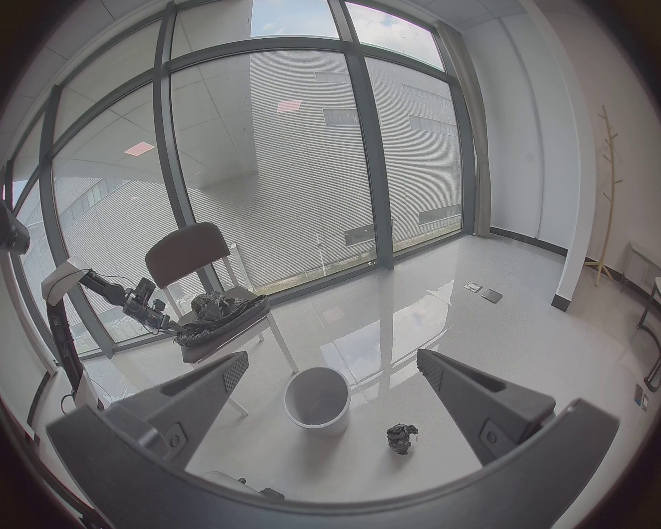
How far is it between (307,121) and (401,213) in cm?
117.1

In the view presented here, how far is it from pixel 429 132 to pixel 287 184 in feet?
5.24

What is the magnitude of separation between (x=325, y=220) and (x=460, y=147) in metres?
2.00

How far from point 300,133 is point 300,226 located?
2.367ft

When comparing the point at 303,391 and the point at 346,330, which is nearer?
the point at 303,391

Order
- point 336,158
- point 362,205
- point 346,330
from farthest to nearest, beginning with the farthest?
point 362,205, point 336,158, point 346,330

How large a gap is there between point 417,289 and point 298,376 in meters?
1.07

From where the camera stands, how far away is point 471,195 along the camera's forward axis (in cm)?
180.8

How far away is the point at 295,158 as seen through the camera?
120.0 cm

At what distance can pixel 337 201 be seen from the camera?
1425 mm

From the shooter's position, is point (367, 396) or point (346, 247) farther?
point (346, 247)

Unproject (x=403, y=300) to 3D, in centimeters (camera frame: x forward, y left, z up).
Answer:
(119.3, -52.0, -25.5)

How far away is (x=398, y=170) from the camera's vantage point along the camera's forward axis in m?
1.48

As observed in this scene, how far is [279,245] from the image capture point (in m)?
1.38

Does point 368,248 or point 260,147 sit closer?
point 260,147

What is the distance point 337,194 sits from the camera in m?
1.40

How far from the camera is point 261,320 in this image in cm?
64.5

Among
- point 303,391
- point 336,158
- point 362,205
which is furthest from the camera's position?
point 362,205

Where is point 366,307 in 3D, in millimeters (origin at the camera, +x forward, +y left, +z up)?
(1218, -256, -299)

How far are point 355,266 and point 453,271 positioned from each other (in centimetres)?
89.1

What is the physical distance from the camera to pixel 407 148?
1438 millimetres

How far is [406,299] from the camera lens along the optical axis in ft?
3.96

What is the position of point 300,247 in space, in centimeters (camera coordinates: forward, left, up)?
(144.6, 23.6, 14.1)
